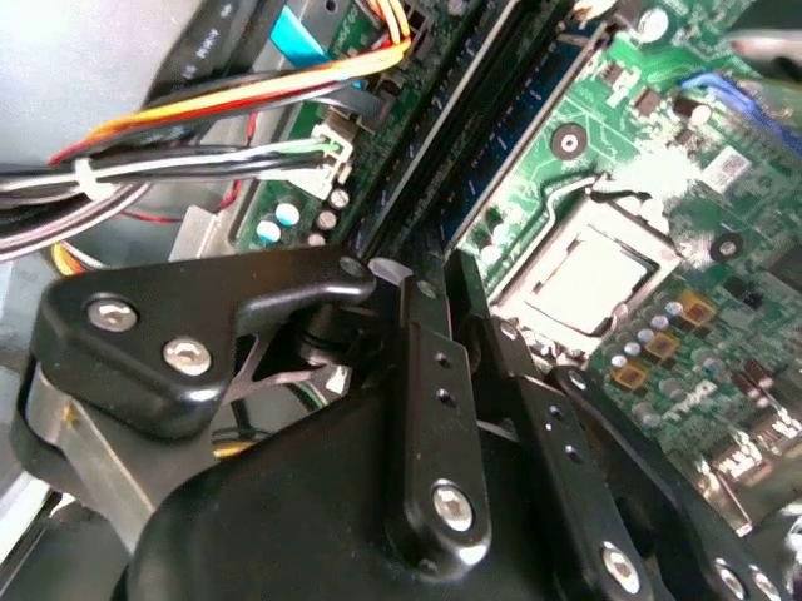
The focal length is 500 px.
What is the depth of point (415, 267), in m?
0.143
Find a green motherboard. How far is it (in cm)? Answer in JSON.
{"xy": [717, 182], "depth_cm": 16.7}
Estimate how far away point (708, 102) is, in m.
0.152
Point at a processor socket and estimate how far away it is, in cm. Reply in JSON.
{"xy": [599, 266], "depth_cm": 17.8}
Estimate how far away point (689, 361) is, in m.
0.207
